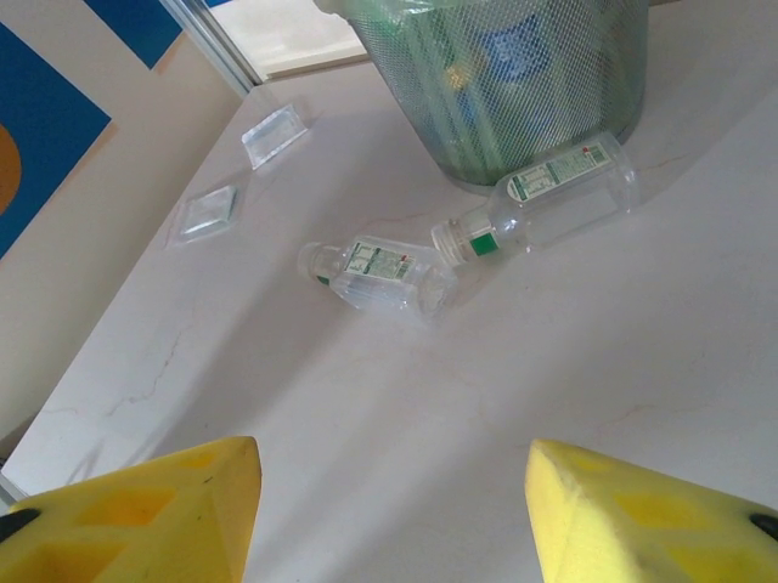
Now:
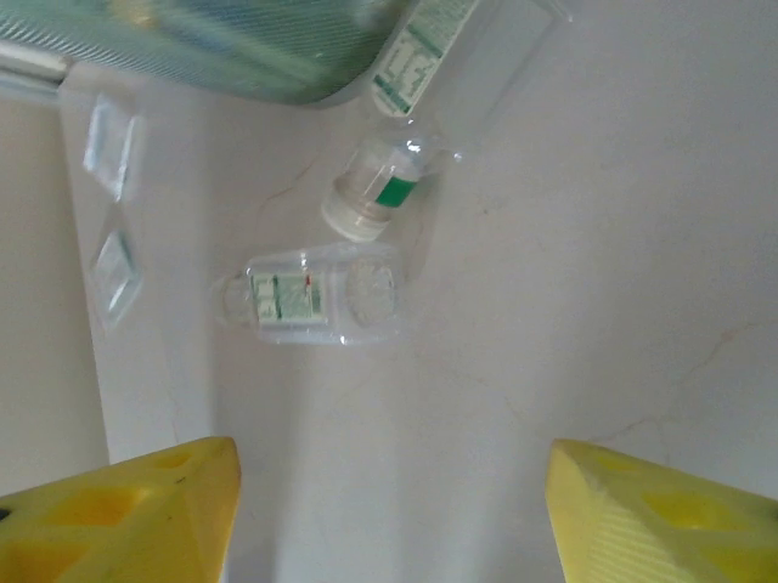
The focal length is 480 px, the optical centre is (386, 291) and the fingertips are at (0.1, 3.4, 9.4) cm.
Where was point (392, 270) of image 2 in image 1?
[446, 294]
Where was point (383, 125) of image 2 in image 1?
[504, 202]
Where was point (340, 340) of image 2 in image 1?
[401, 304]
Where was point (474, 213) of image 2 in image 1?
[519, 285]
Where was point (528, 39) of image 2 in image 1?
[600, 211]
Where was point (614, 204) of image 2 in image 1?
[605, 313]
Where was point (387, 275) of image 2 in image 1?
[442, 295]
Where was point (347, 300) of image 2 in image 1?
[419, 284]
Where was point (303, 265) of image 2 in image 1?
[404, 249]
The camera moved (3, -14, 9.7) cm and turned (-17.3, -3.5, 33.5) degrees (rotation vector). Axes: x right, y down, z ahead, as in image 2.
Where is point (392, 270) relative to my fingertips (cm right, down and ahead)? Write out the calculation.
Match in image 1: (446, 294)
Lens distortion: small
Without the rotation = (446, 294) rotated by (17.3, 3.5, -33.5) degrees = (427, 107)
Parallax in y = 107 − 270 = -163 px
Pixels from centre = 107 − 291 = -184 px
Depth = (focal length × move down − pixels from centre × move ahead) ÷ parallax = (480 × (-14) − (-184) × 9.7) ÷ (-163) = (-6720 − (-1784.8)) ÷ (-163) = -4935.2 ÷ (-163) = 30.3 cm
Right of the camera = (x − centre x) × depth ÷ focal length = (392 − 386) × 30.3 ÷ 480 = 0.4 cm
Down from the camera = (y − centre y) × depth ÷ focal length = (270 − 291) × 30.3 ÷ 480 = -1.3 cm
Offset = (right, down, depth) − fingertips = (0.4, -1.3, 30.3) − (0.1, 3.4, 9.4) = (0.3, -4.7, 20.9) cm
If I closed now, would that point be between the fingertips? no
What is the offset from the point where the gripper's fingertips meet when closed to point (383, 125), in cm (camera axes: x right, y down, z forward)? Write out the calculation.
Match in image 1: (504, 202)
Lens distortion: small
Without the rotation = (504, 202) rotated by (17.3, 3.5, -33.5) degrees = (427, -26)
Parallax in y = -26 − 125 = -151 px
Pixels from centre = -26 − 291 = -317 px
Depth = (focal length × move down − pixels from centre × move ahead) ÷ parallax = (480 × (-14) − (-317) × 9.7) ÷ (-151) = (-6720 − (-3074.9)) ÷ (-151) = -3645.1 ÷ (-151) = 24.1 cm
Right of the camera = (x − centre x) × depth ÷ focal length = (383 − 386) × 24.1 ÷ 480 = -0.2 cm
Down from the camera = (y − centre y) × depth ÷ focal length = (125 − 291) × 24.1 ÷ 480 = -8.3 cm
Offset = (right, down, depth) − fingertips = (-0.2, -8.3, 24.1) − (0.1, 3.4, 9.4) = (-0.3, -11.7, 14.7) cm
If I closed now, would that point be between the fingertips? no
